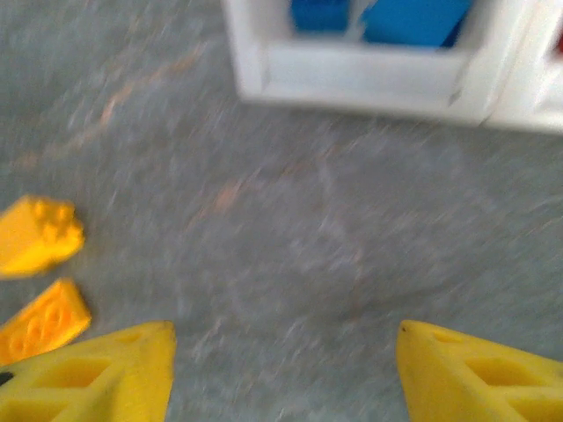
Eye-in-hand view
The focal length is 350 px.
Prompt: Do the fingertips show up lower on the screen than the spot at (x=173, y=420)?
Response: no

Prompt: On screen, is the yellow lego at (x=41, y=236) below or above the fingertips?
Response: above

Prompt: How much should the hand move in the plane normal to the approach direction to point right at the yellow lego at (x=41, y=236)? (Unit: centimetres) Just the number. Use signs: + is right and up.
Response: -14.4, -3.1

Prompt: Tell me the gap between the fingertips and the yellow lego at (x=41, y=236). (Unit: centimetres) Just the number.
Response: 18.1

